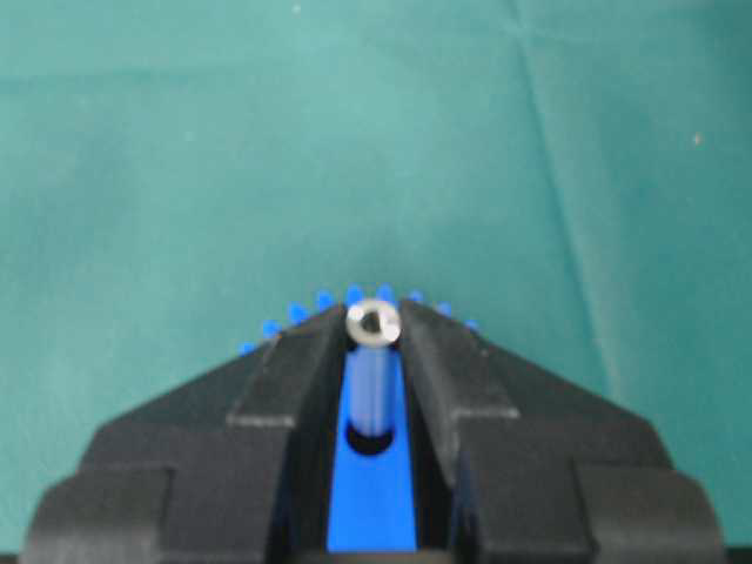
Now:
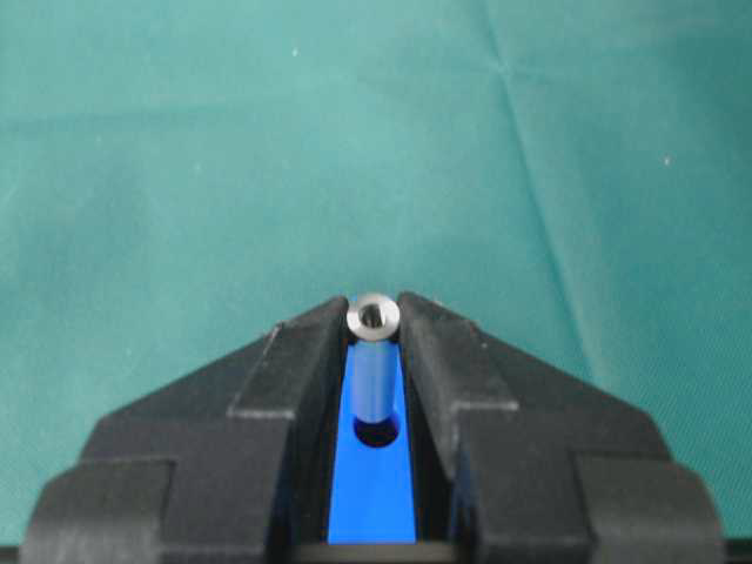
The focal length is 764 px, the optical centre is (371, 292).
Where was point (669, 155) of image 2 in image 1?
[698, 133]
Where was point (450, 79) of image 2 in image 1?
[463, 42]
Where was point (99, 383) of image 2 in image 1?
[79, 367]
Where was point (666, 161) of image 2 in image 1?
[696, 139]
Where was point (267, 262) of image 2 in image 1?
[260, 240]
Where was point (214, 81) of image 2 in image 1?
[207, 39]
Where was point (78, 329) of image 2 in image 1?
[57, 308]
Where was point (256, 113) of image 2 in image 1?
[252, 75]
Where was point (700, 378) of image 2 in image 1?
[720, 379]
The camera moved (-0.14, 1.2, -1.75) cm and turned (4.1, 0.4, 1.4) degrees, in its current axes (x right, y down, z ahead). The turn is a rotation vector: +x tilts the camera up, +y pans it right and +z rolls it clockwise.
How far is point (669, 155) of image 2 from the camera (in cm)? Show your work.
Same point in image 1: (698, 133)
Lens distortion: small
With the camera's turn undone = (698, 133) rotated by (-4.1, -0.4, -1.4) degrees = (684, 182)
Disparity in y = 182 - 155 = 27 px
Pixels from centre = 182 - 292 = -110 px
Depth = (focal length × move down - pixels from centre × move ahead) / disparity = (764 × 1.2 - (-110) × (-1.75)) / 27 = (916.8 - 192.5) / 27 = 724.3 / 27 = 26.8 cm
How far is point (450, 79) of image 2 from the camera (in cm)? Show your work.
Same point in image 1: (463, 42)
Lens distortion: small
With the camera's turn undone = (463, 42) rotated by (-4.1, -0.4, -1.4) degrees = (450, 99)
Disparity in y = 99 - 79 = 20 px
Pixels from centre = 99 - 292 = -193 px
Depth = (focal length × move down - pixels from centre × move ahead) / disparity = (764 × 1.2 - (-193) × (-1.75)) / 20 = (916.8 - 337.75) / 20 = 579.05 / 20 = 29.0 cm
